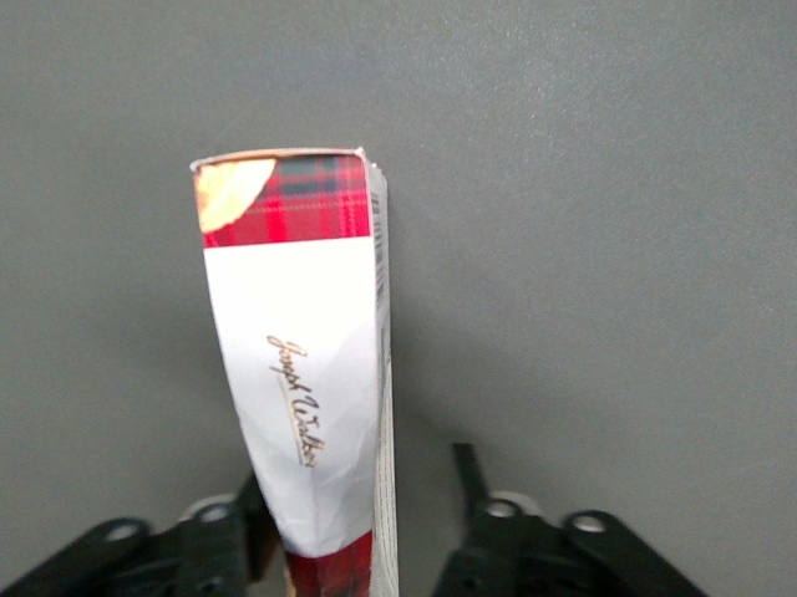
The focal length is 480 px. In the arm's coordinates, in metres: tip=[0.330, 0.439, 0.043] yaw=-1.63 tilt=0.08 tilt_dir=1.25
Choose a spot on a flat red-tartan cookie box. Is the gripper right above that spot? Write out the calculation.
Flat red-tartan cookie box: pixel (313, 373)
Going straight down, the gripper lands at: (366, 459)
Gap right in the image ≈ -0.003 m
Gap up in the image ≈ 0.046 m
Image right, in the arm's axes = (cos(yaw), sin(yaw)) = (cos(-1.63), sin(-1.63)) = (-0.059, -0.998)
Image up, in the arm's axes = (-sin(yaw), cos(yaw)) = (0.998, -0.059)
Move = gap right × image right + gap up × image up = -0.003 × (-0.059, -0.998) + 0.046 × (0.998, -0.059) = (0.046, 0.000) m
Target = tip + move = (0.330, 0.439) + (0.046, 0.000) = (0.376, 0.439) m
Length of the move = √(0.046² + 0.000²) = 0.046 m
Lined up (within 0.02 m)? 0.046 ≥ 0.02, so no
